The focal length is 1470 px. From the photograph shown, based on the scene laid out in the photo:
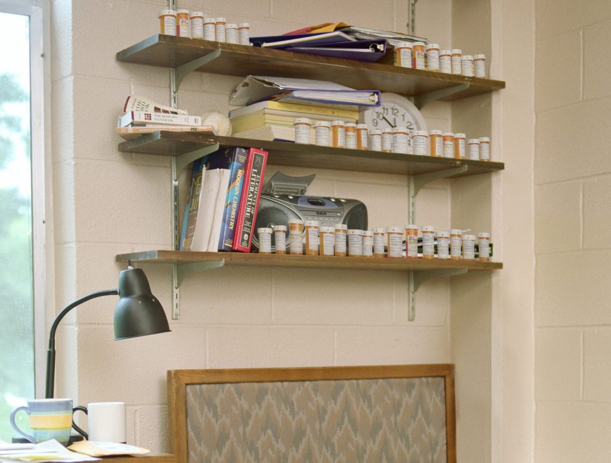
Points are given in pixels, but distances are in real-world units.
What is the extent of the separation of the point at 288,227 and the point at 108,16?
79cm

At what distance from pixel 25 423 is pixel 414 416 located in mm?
1322

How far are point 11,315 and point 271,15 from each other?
4.23ft

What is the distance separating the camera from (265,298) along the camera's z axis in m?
4.51

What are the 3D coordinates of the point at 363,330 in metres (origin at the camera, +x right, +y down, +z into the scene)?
(0.19, 0.32, 4.82)

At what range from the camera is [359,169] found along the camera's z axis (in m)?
4.81

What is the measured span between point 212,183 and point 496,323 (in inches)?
50.1

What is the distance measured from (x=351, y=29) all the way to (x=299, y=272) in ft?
2.67

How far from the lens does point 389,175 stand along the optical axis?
16.3ft

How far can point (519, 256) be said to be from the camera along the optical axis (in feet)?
16.3

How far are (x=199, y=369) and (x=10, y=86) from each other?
0.97 m

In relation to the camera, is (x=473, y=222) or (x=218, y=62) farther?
(x=473, y=222)

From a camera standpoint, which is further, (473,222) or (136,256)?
(473,222)

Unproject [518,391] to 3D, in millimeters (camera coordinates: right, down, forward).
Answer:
(712, 533, 4907)

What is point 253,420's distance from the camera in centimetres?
426

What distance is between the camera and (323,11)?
4825 mm

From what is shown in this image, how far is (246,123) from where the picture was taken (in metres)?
4.28

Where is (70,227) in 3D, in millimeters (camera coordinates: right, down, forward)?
(-648, -12, 4044)

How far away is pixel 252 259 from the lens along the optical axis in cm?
400

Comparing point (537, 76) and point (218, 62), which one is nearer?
point (218, 62)

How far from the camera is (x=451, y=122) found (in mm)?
5231
